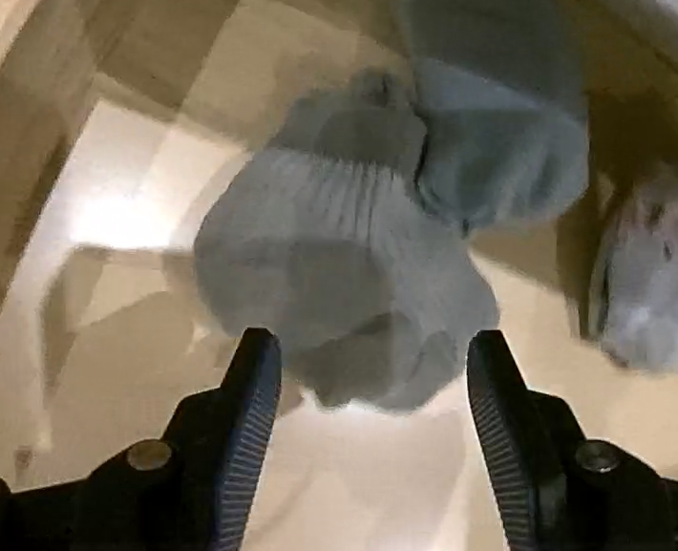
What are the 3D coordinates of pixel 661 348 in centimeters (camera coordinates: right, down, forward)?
(12.4, 3.2, 20.3)

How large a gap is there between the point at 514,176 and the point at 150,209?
11.3cm

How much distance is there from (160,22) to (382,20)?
0.08 m

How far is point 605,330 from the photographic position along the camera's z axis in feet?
0.70

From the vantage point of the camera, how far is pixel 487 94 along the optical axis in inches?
6.69

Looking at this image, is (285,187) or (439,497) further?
(439,497)

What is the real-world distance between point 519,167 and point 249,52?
9.6 centimetres

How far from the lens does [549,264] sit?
21.6cm

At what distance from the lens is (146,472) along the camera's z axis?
0.08m

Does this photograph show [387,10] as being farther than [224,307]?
Yes

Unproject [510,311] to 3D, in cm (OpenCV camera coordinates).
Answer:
(6.3, 1.4, 21.1)

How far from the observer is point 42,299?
0.17 metres

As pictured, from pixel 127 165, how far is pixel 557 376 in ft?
0.57

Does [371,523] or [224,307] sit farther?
[371,523]

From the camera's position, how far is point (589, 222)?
0.22 metres

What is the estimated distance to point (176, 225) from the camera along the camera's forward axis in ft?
0.58

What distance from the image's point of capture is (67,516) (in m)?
0.07

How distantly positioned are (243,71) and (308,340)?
90mm

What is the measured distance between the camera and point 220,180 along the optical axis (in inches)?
7.15

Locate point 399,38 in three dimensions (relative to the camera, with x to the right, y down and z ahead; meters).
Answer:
(0.022, -0.085, 0.199)

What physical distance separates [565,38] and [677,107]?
102mm
